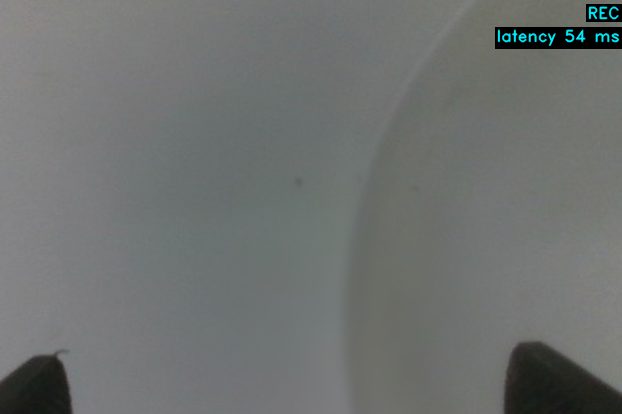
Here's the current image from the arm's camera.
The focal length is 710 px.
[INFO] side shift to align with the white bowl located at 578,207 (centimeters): right: 7
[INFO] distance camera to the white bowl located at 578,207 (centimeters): 16
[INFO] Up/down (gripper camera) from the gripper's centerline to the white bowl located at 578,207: up
